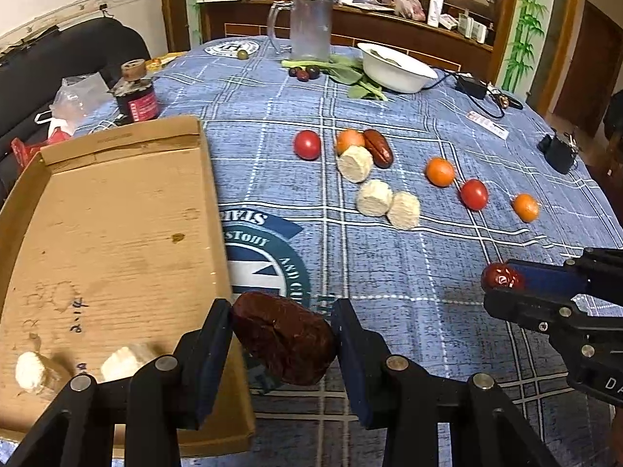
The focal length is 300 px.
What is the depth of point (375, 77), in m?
0.437
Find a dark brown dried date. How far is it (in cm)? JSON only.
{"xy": [291, 339], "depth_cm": 9.7}
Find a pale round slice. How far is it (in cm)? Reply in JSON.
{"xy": [374, 195], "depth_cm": 23.4}
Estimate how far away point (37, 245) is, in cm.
20.6
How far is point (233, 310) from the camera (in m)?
0.110
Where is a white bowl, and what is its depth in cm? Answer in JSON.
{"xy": [401, 73], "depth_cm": 40.0}
